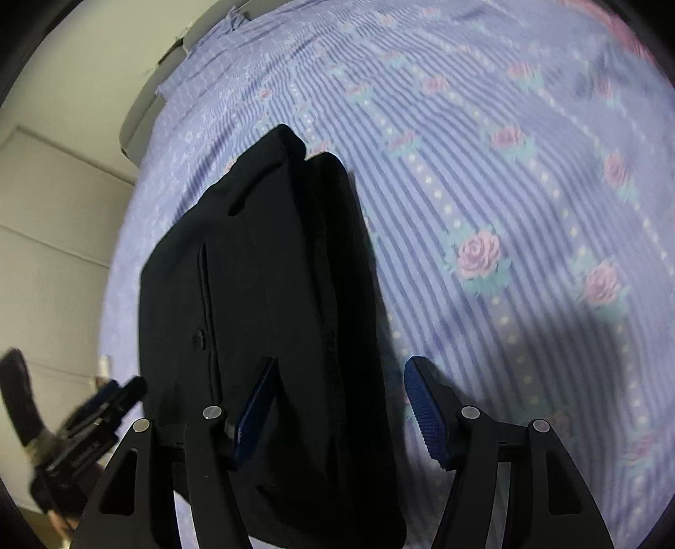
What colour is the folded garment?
The folded garment is black.
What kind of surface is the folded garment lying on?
It is lying on a bed-like surface covered with a patterned sheet.
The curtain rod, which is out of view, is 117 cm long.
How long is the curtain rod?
The curtain rod is 117 cm long.
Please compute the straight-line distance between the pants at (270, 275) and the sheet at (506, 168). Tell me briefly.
Around 127 mm.
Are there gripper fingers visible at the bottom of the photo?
Yes, gripper fingers are visible at the bottom.
